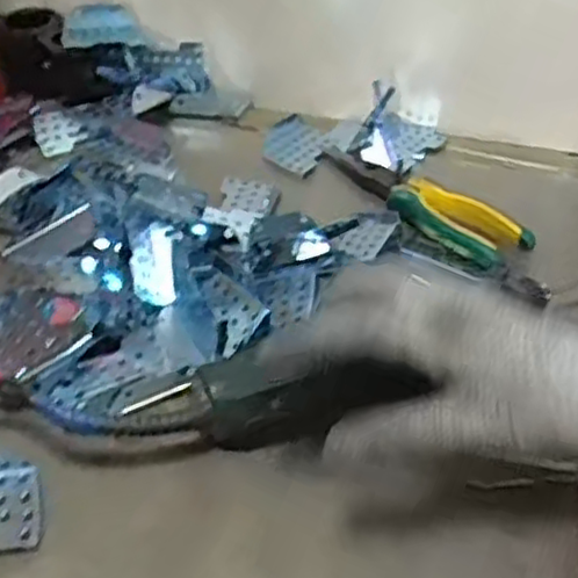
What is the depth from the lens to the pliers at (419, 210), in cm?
58.2
